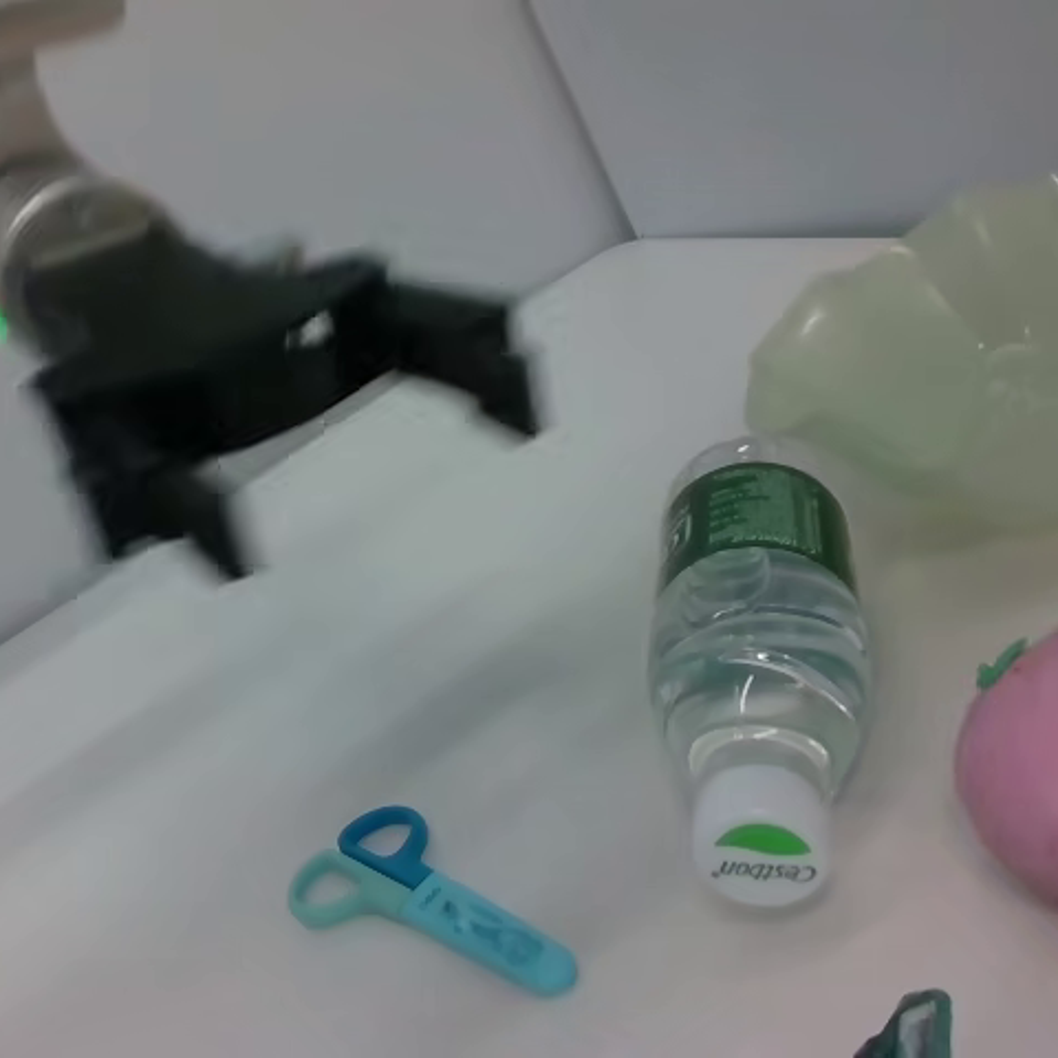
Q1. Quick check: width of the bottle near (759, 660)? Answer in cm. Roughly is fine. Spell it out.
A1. Six centimetres

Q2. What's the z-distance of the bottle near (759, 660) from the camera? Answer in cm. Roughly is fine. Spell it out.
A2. Thirty-five centimetres

